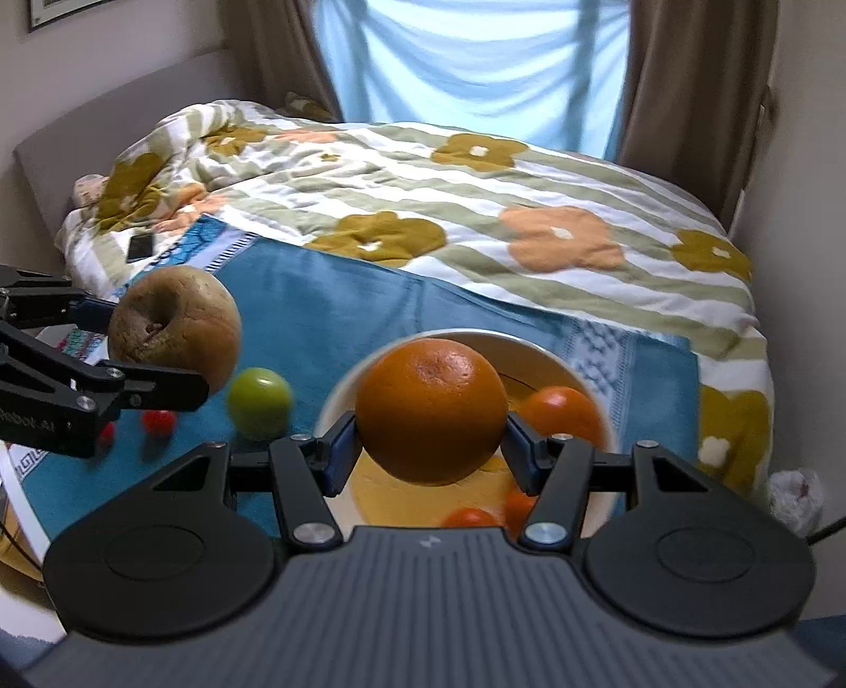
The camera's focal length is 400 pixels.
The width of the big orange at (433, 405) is 0.049 m.
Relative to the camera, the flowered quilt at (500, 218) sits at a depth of 0.856 m.
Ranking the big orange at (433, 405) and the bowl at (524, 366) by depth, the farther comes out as the bowl.
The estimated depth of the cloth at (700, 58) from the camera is 0.810 m.
